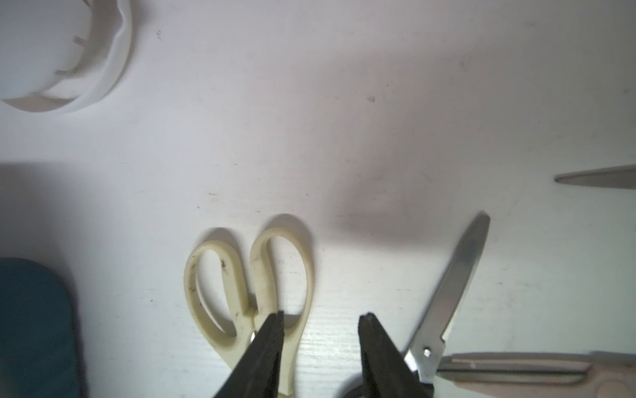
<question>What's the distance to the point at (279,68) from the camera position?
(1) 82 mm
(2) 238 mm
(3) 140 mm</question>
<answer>3</answer>
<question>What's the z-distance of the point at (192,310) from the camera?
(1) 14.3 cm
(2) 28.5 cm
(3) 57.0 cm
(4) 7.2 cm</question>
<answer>1</answer>
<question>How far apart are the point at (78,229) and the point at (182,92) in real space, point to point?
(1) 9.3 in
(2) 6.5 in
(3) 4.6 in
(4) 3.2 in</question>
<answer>3</answer>
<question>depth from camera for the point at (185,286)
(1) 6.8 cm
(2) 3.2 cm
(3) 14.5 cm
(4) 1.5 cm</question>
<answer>3</answer>
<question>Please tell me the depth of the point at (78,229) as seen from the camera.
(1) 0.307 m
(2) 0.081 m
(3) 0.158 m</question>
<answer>3</answer>
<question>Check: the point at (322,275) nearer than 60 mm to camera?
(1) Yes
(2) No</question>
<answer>2</answer>
